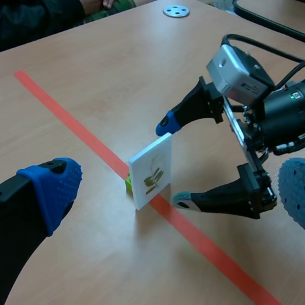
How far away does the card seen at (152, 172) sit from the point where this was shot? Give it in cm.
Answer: 28.4 cm.
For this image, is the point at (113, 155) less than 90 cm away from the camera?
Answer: Yes.
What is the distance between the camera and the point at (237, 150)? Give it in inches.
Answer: 14.9 in.
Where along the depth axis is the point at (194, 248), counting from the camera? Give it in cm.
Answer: 28.3 cm.
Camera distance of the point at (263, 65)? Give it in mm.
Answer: 529 mm.
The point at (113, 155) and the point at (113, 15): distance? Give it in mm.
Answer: 466 mm.
